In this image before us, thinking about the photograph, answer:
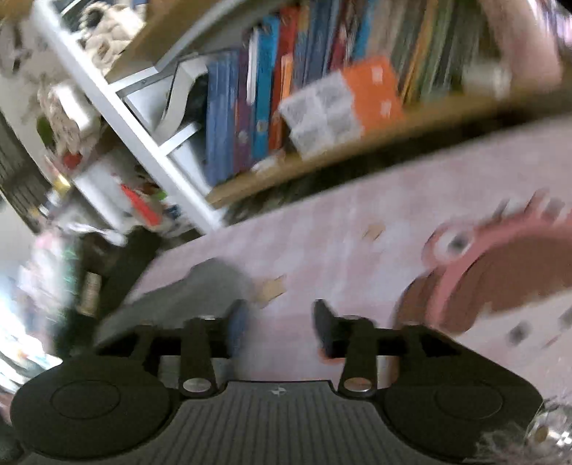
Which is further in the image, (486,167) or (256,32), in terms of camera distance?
(256,32)

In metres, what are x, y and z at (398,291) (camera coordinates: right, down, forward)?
(0.078, 0.040, 0.173)

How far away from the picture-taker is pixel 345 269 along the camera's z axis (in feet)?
0.73

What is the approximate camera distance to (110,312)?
454 millimetres

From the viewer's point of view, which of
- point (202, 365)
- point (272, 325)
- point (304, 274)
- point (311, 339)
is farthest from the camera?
point (304, 274)

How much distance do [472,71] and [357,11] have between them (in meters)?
0.15

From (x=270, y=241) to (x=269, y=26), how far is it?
0.29 meters

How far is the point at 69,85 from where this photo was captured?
1.079 ft

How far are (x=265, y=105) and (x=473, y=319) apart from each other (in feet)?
1.20

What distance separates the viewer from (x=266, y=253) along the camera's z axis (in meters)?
0.31

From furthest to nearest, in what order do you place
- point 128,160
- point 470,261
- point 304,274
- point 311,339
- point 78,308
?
point 128,160 > point 78,308 > point 304,274 > point 311,339 > point 470,261

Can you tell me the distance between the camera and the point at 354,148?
0.32m

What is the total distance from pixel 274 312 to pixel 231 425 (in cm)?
18.9

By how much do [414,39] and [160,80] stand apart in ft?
1.55

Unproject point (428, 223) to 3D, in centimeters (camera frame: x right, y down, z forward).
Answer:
(11.7, -0.8, 20.3)

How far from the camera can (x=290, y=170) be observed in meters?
0.36

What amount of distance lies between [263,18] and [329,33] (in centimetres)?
9.2

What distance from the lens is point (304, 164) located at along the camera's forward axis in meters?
0.35

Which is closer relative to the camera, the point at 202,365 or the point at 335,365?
the point at 202,365

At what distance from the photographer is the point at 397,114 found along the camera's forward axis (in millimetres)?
276

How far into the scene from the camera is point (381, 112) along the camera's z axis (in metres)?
0.28

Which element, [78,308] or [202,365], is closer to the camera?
[202,365]

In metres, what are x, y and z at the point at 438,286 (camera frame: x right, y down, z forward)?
(0.100, 0.035, 0.156)
